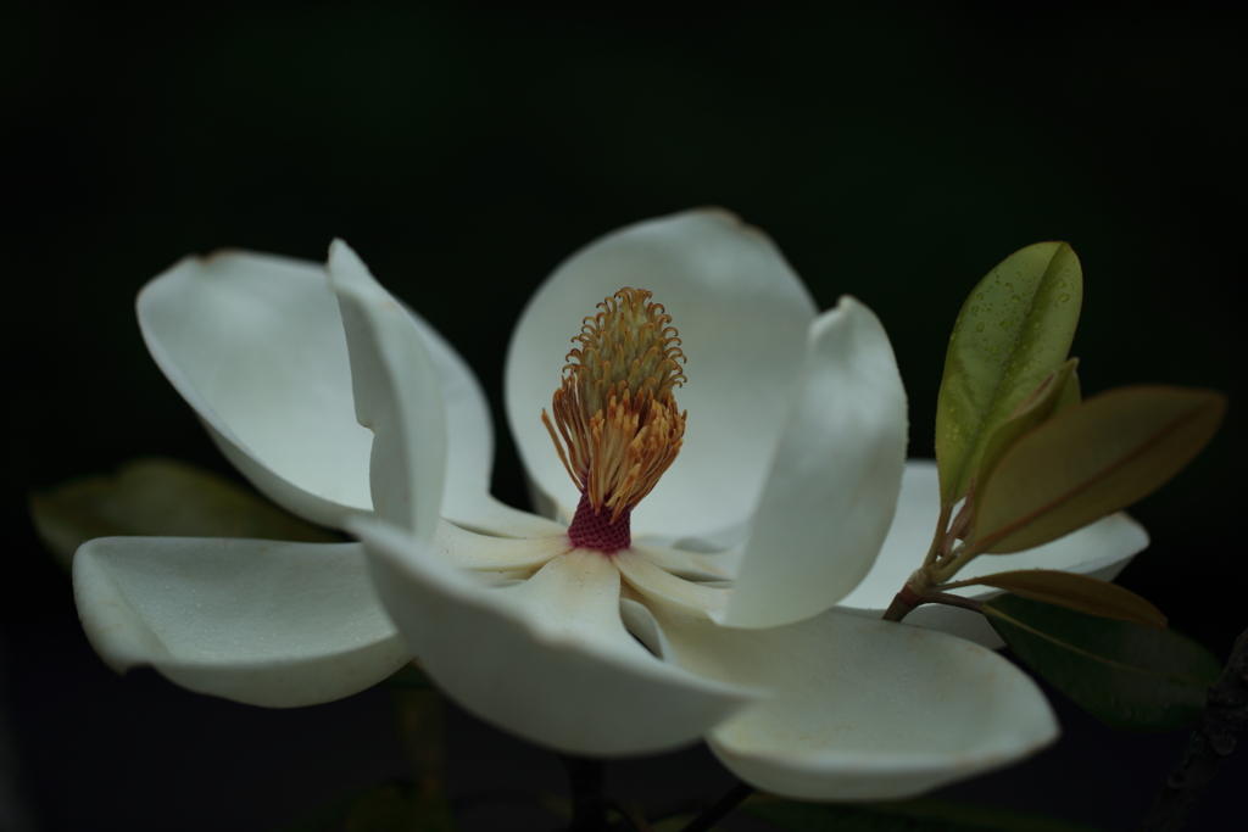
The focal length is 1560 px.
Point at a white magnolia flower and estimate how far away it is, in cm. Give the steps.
Pixel: (546, 593)
Opposite edges: (82, 549), (1107, 571)
Apparent size = √((1107 − 82)² + (571 − 549)²) = 1025 px
Real size ≈ 20.0 cm
Distance = focal length × real size ÷ apparent size = 1560 × 20.0 ÷ 1025 = 30.4 cm
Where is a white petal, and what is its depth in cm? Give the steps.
Pixel: (862, 705)
Opposite edges: (678, 660), (1056, 731)
Apparent size = √((1056 − 678)² + (731 − 660)²) = 385 px
Real size ≈ 7.1 cm
Distance = focal length × real size ÷ apparent size = 1560 × 7.1 ÷ 385 = 28.8 cm
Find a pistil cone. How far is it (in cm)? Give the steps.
Pixel: (617, 413)
Opposite edges: (600, 551), (634, 291)
Apparent size = √((634 − 600)² + (551 − 291)²) = 262 px
Real size ≈ 5.7 cm
Distance = focal length × real size ÷ apparent size = 1560 × 5.7 ÷ 262 = 33.9 cm
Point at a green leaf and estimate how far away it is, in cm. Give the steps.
Pixel: (160, 508)
Opposite edges: (31, 506), (343, 537)
Apparent size = √((343 − 31)² + (537 − 506)²) = 314 px
Real size ≈ 8.0 cm
Distance = focal length × real size ÷ apparent size = 1560 × 8.0 ÷ 314 = 39.7 cm
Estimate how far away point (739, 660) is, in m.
0.309
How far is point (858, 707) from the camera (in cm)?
29.2
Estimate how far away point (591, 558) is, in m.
0.328
